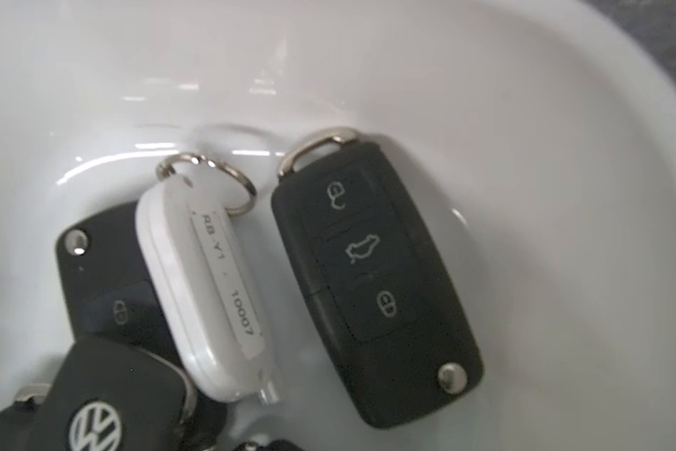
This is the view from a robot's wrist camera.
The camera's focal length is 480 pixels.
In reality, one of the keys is 3.4 centimetres wide.
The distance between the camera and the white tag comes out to 11.0 centimetres.
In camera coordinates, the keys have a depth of 11.5 centimetres.
